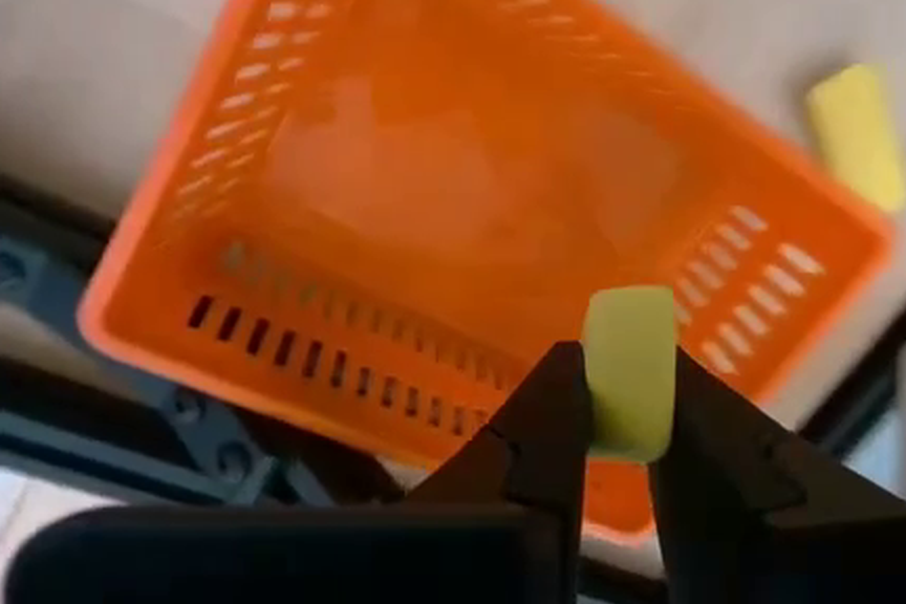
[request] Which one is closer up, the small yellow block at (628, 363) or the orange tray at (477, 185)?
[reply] small yellow block
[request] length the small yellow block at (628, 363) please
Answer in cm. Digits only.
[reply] 2.2
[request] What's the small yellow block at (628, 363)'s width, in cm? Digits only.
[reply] 1.1
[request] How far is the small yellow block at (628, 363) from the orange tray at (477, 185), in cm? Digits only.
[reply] 12.7
